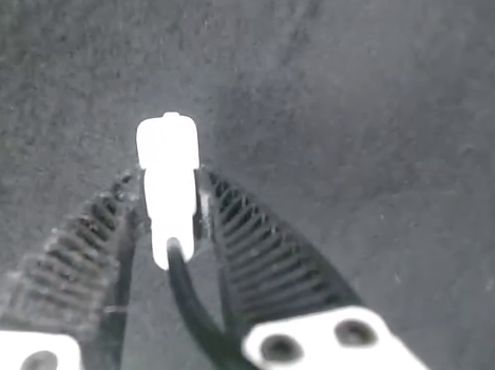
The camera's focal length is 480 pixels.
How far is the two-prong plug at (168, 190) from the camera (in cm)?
12.5
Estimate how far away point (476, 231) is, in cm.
16.8
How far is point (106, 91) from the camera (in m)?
0.148
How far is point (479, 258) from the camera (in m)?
0.170
